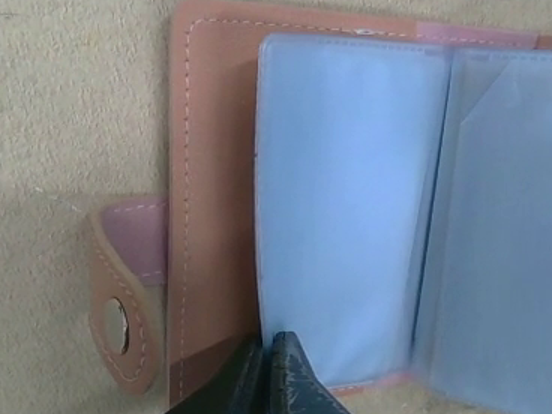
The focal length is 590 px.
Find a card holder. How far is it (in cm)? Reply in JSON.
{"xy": [476, 212], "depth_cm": 14.7}
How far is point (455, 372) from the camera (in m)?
0.161
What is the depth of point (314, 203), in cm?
13.4
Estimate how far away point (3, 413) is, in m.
0.132
